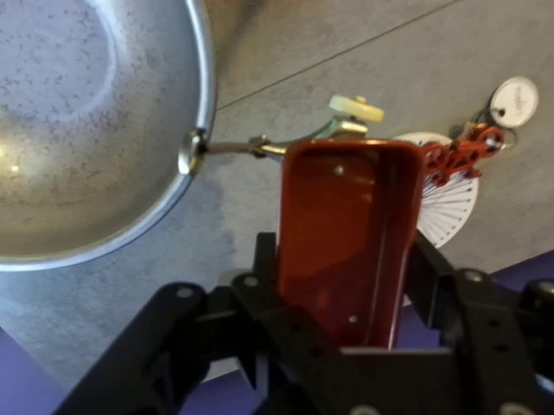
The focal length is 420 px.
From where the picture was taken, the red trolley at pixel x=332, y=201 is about 15.8 cm away.
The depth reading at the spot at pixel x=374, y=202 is 15.8 cm.
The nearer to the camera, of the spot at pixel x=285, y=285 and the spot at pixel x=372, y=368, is the spot at pixel x=372, y=368.
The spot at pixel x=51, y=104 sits 25.1 cm from the camera.
